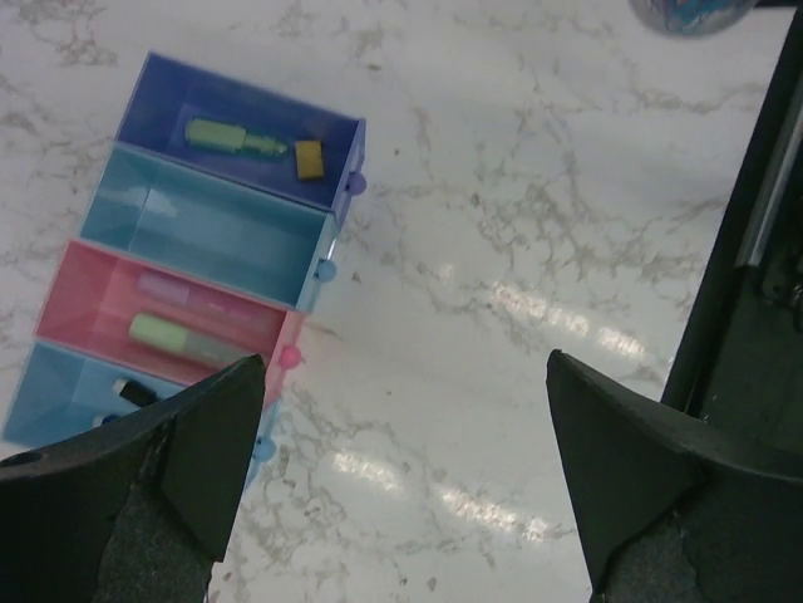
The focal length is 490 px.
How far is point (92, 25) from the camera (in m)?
0.42
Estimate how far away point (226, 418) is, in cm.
11.9
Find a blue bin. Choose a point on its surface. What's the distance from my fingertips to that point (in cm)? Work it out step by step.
Where the fingertips would meet: pixel (403, 365), depth ≈ 14.9 cm
Blue bin: pixel (177, 93), depth ≈ 40.3 cm
Forward = object depth - fingertip depth = 40.3 - 14.9 = 25.4 cm
Right of the fingertips ≈ -19.0 cm
Down from the fingertips ≈ -19.2 cm
Straight-line distance = sqrt(forward^2 + right^2 + down^2) = sqrt(25.4^2 + (-19.0)^2 + (-19.2)^2) = 37.1 cm
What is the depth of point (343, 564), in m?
0.42
